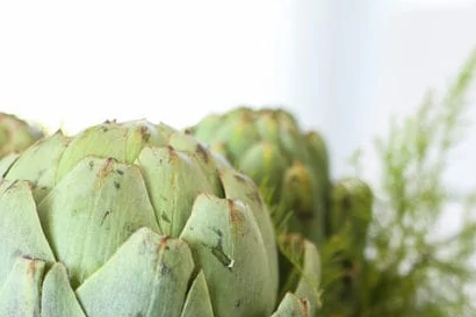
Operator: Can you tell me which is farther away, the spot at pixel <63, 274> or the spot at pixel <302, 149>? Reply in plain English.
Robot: Looks like the spot at pixel <302, 149>.
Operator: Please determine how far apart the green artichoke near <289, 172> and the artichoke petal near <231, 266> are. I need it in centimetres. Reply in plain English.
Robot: 7.7 cm
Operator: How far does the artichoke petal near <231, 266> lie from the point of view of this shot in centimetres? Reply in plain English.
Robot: 55.4 cm.
